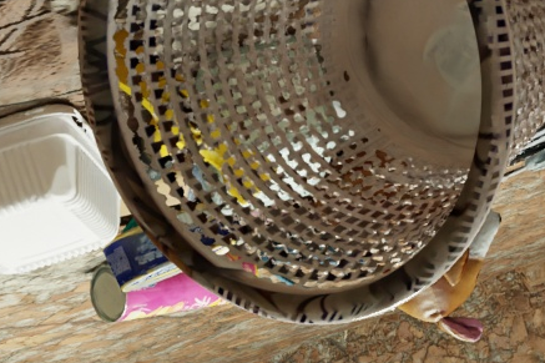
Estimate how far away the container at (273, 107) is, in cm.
80.9
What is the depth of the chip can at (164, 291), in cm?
137.4
